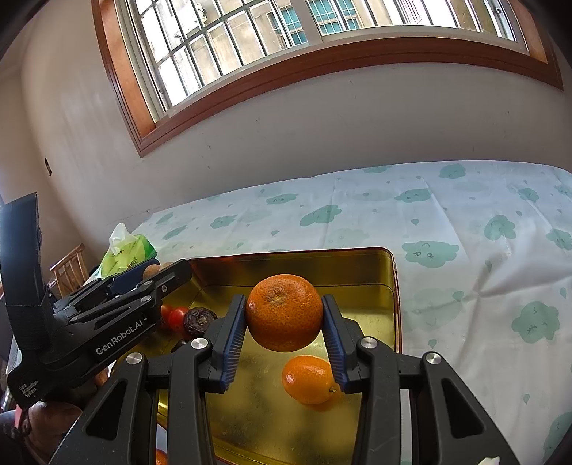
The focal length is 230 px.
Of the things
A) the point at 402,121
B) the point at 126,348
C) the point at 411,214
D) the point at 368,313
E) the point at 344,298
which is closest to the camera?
the point at 126,348

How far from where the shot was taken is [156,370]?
62mm

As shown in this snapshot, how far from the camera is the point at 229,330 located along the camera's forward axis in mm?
85

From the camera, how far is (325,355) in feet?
0.534

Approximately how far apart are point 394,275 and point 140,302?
16.8cm

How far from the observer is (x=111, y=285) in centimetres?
15.2

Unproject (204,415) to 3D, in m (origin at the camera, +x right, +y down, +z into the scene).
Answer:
(-0.023, 0.052, 0.045)

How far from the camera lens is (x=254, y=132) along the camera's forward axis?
0.586 metres

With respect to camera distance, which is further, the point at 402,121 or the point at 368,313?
the point at 402,121

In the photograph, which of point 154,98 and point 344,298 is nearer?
point 344,298

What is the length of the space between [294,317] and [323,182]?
1.231 feet

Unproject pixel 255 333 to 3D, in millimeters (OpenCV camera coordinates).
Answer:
(-15, 49, 101)

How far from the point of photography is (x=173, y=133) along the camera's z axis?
65.5 centimetres

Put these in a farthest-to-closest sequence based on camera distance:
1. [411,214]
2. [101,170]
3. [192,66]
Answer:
1. [101,170]
2. [192,66]
3. [411,214]

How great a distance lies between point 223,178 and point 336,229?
20.62 inches

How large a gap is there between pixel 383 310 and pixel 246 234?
251mm

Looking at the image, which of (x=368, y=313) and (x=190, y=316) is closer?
(x=368, y=313)

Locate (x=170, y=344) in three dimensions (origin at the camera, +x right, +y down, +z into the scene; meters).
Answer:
(-0.135, 0.129, 0.212)

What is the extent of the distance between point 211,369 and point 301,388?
8.6cm

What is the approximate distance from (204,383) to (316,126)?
0.572m

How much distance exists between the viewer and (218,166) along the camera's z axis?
0.692 m

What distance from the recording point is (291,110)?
51.7 cm

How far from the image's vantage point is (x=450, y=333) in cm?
13.2
